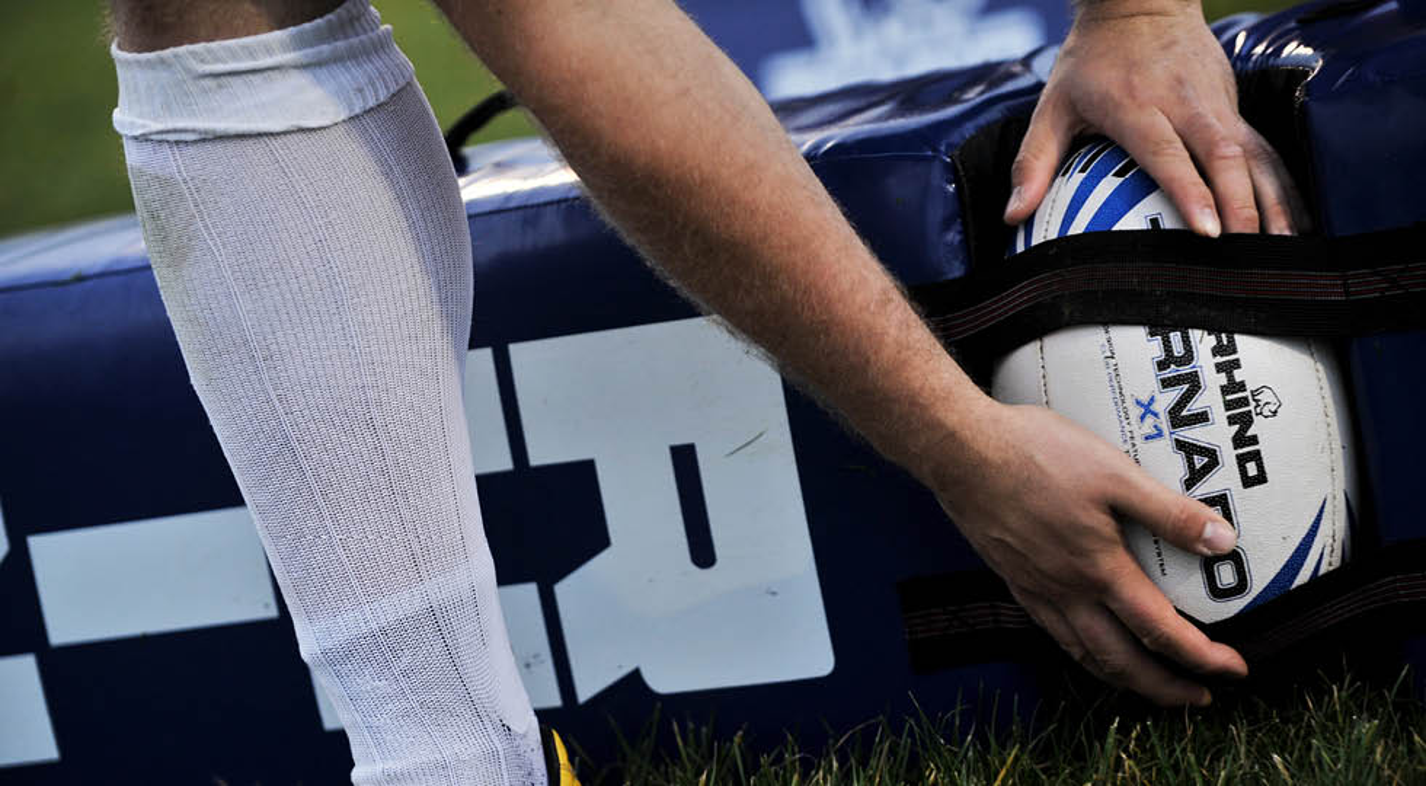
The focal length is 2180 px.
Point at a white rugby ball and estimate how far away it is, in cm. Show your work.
Pixel: (1196, 412)
Opposite edges: (1048, 194), (1310, 578)
Size in the image = sqrt((1310 - 1048)^2 + (578 - 194)^2) = 465 px
Real size ≈ 25.5 cm
Distance from the camera = focal length * real size / size in the image = 2180 * 25.5 / 465 = 119.5 cm
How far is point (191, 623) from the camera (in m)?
1.424
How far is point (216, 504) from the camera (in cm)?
140.8
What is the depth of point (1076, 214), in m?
1.227
